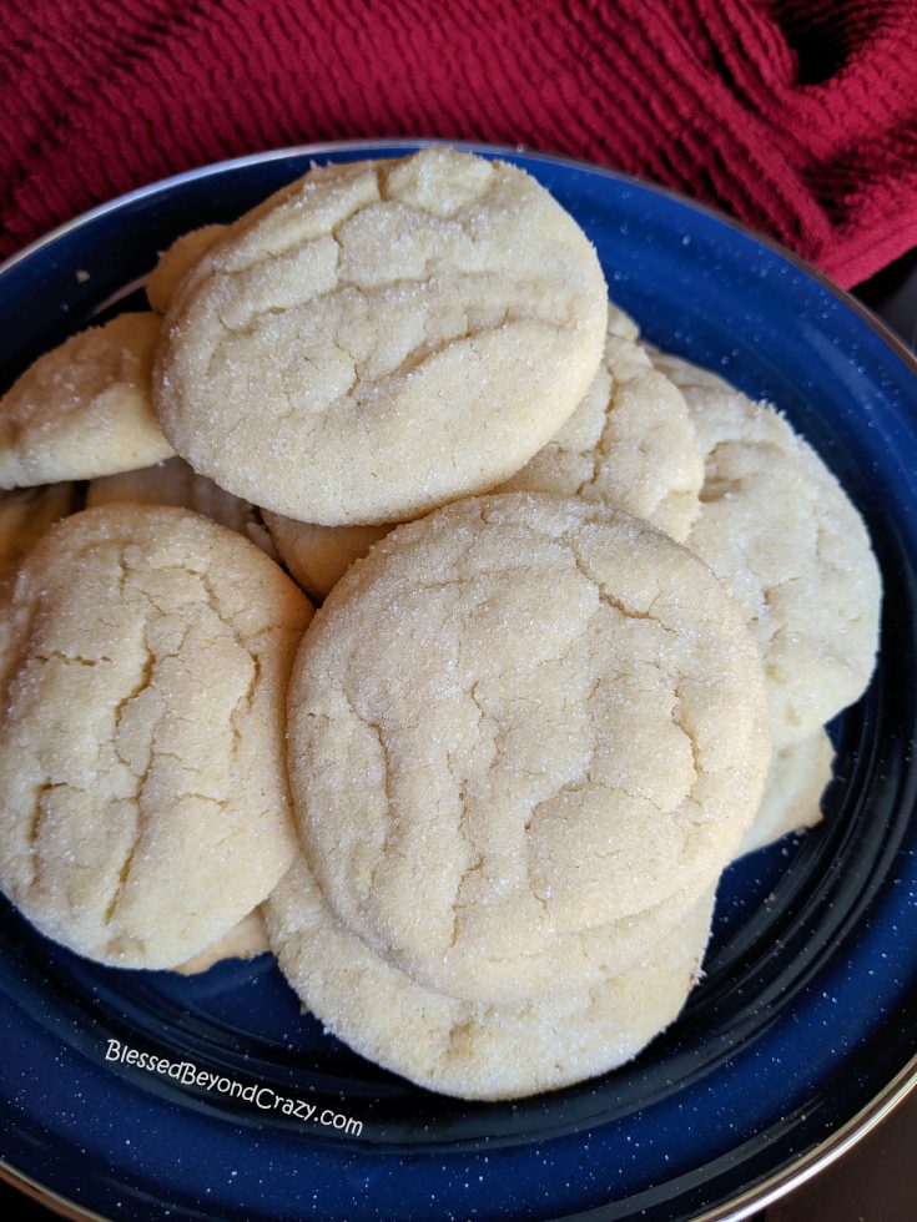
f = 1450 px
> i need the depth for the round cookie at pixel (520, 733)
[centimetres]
It's 20.9 centimetres away.
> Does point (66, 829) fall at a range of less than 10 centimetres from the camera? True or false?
false
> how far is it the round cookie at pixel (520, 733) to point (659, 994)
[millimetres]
50 millimetres
